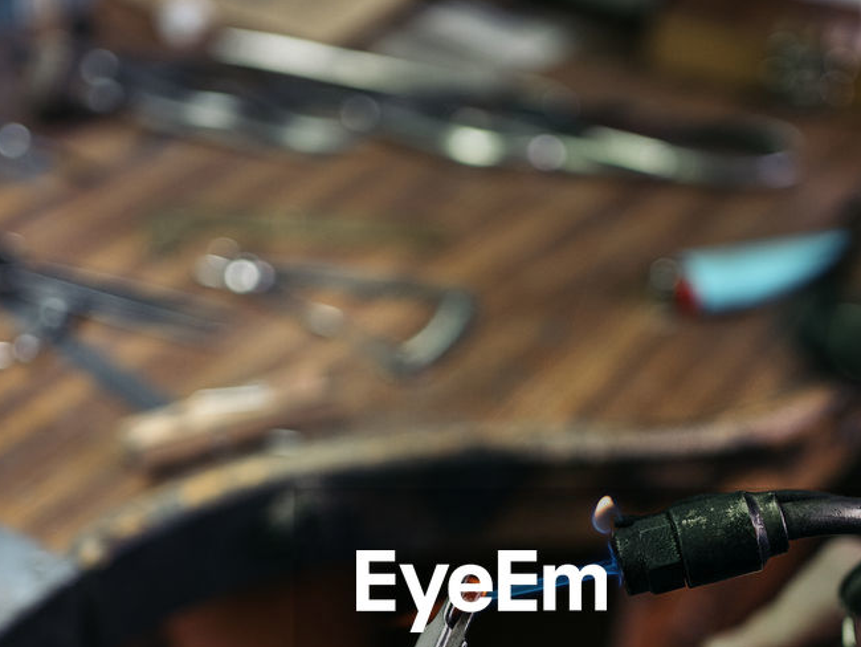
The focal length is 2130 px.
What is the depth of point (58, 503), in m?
0.740
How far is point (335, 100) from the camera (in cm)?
106.2
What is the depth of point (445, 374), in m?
0.840
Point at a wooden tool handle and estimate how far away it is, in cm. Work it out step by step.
Position in the image: (220, 420)
Opposite edges: (122, 447), (329, 390)
Apparent span = sqrt((329 - 122)^2 + (447 - 390)^2) = 215 px
True span ≈ 7.8 cm
Distance = focal length * true span / apparent span = 2130 * 7.8 / 215 = 77.3 cm
